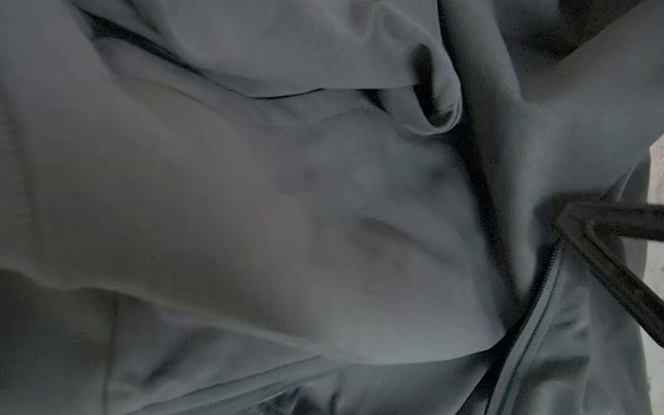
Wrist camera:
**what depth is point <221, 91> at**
13.4 cm

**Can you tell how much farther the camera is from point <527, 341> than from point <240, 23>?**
11.5 cm

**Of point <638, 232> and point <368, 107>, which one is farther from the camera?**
Point <638, 232>

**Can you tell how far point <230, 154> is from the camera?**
12.1 cm

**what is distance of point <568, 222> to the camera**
23.3 cm

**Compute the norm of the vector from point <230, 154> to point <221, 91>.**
2.5 cm

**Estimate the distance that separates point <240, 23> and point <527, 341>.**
20.9 cm

